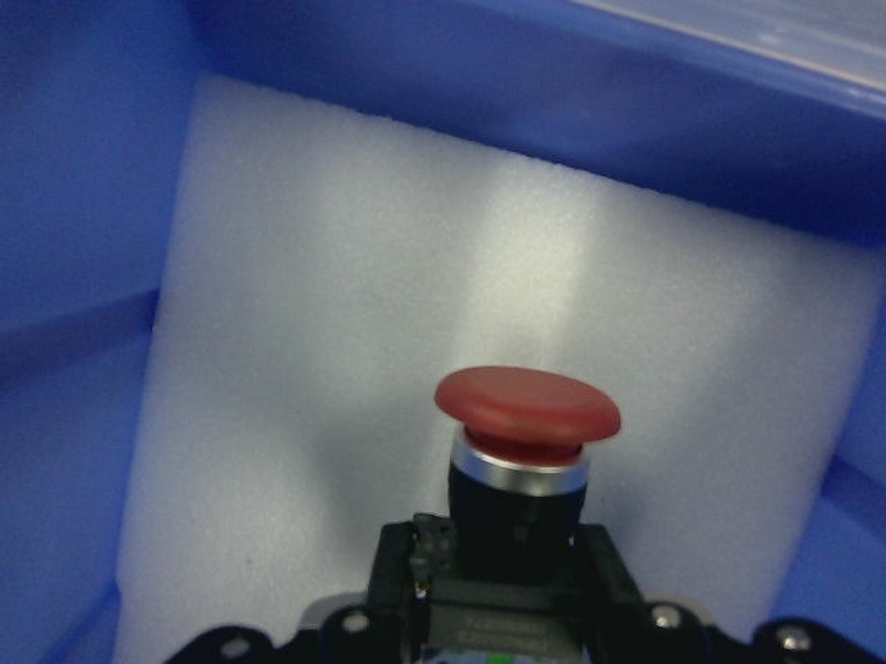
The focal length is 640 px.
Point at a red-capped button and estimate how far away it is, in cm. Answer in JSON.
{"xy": [533, 415], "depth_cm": 12.6}
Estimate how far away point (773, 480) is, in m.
0.165
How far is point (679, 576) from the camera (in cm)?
17.1
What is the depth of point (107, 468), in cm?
15.1
